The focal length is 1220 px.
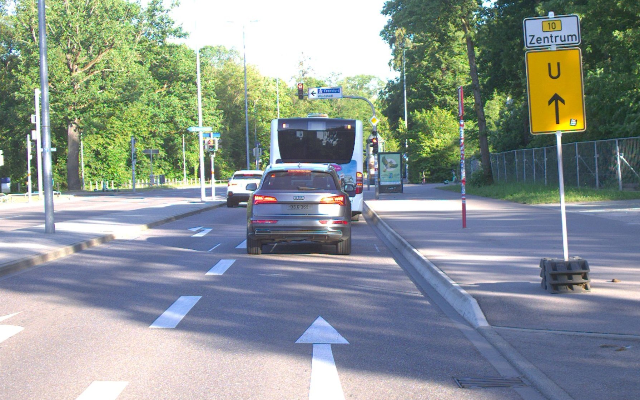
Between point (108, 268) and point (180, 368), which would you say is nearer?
point (180, 368)

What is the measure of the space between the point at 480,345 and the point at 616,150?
39418 millimetres

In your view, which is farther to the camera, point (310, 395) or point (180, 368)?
point (180, 368)

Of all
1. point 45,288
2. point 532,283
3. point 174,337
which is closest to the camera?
point 174,337

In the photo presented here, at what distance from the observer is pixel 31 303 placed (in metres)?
13.8

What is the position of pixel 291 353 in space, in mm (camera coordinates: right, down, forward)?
(-242, 1274, 10259)

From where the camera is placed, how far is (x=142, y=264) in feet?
62.9

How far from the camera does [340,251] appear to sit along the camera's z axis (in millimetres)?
22899

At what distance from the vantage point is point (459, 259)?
1817cm

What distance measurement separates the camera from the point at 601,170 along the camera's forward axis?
5245 cm

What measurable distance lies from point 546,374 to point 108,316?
5.14 metres

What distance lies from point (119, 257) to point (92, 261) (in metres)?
1.13

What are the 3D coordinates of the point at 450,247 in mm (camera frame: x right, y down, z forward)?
(2211, 799, 20808)

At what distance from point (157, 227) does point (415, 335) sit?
20217 mm

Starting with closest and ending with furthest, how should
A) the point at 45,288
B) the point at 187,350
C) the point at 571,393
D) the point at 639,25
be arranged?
the point at 571,393 → the point at 187,350 → the point at 45,288 → the point at 639,25

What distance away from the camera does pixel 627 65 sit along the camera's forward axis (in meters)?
45.9

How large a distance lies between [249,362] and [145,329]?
84.7 inches

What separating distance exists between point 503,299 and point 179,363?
4.45 metres

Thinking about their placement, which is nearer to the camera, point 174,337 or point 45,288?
point 174,337

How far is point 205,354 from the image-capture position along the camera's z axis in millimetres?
10169

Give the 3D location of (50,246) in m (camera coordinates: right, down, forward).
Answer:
(-4.71, 0.80, 21.43)

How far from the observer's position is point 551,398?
27.6 ft

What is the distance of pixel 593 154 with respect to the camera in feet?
172
